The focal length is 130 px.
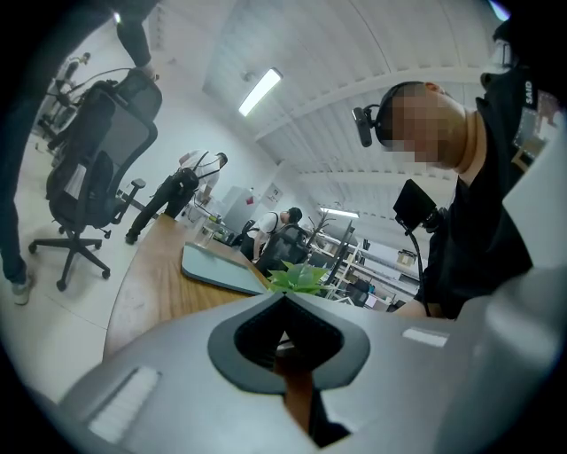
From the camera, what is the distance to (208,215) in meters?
1.771

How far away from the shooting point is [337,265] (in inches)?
76.97

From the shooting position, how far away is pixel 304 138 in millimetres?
2235

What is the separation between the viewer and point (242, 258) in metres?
0.851

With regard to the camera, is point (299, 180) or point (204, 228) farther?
point (299, 180)

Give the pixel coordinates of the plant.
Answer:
(297,278)

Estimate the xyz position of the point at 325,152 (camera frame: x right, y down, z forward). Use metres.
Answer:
(0.850, -1.446, 2.359)

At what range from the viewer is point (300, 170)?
343.4cm

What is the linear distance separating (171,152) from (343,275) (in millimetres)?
4485

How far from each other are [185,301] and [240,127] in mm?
3471

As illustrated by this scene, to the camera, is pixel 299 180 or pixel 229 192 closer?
pixel 229 192

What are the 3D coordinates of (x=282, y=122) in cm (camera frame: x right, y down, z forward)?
(-0.2, -184.2, 201.7)

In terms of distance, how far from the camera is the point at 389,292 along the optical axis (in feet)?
9.901

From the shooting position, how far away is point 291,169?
3.491 meters

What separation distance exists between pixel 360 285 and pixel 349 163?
2197mm

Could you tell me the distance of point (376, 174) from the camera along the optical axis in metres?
1.972

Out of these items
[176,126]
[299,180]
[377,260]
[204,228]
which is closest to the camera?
[204,228]

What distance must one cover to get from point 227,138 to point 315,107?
6.571 feet
